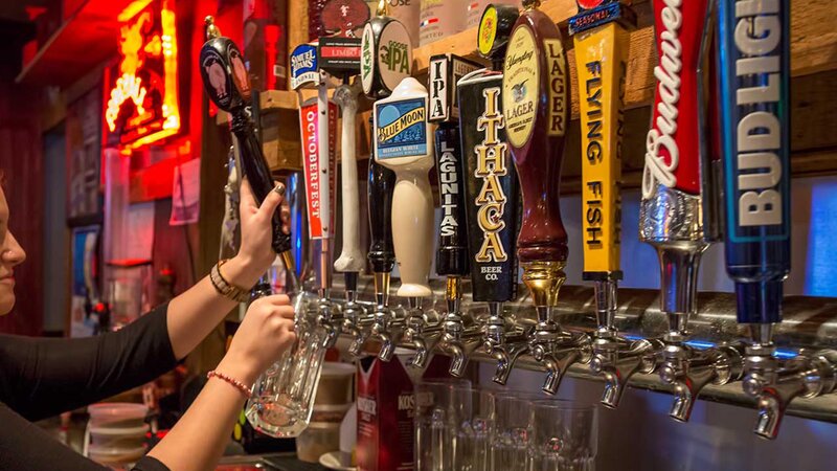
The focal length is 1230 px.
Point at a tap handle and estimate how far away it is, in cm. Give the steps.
Position in the image: (489, 187)
Endpoints: (480, 72), (497, 300)
Apparent size = √((497 - 480)² + (300 - 72)²) = 229 px
True size ≈ 23.4 cm
Depth = focal length · true size / apparent size = 1230 · 23.4 / 229 = 125.7 cm
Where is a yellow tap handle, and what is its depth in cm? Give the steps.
Position in the image: (601, 141)
Endpoints: (601, 271), (603, 26)
Apparent size = √((603 - 601)² + (271 - 26)²) = 245 px
True size ≈ 22.5 cm
Depth = focal length · true size / apparent size = 1230 · 22.5 / 245 = 113.0 cm
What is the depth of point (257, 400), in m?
1.465
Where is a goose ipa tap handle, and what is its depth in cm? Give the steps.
Position in the image: (381, 180)
Endpoints: (379, 306), (383, 0)
Apparent size = √((383 - 379)² + (306 - 0)²) = 306 px
True size ≈ 35.2 cm
Depth = focal length · true size / apparent size = 1230 · 35.2 / 306 = 141.5 cm
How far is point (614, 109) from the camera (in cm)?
112.6
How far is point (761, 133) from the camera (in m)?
0.980
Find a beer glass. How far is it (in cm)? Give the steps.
Position in the image: (291, 378)
Endpoints: (270, 435), (316, 305)
Apparent size = √((316 - 270)² + (435 - 305)²) = 138 px
True size ≈ 16.8 cm
Depth = focal length · true size / apparent size = 1230 · 16.8 / 138 = 149.7 cm
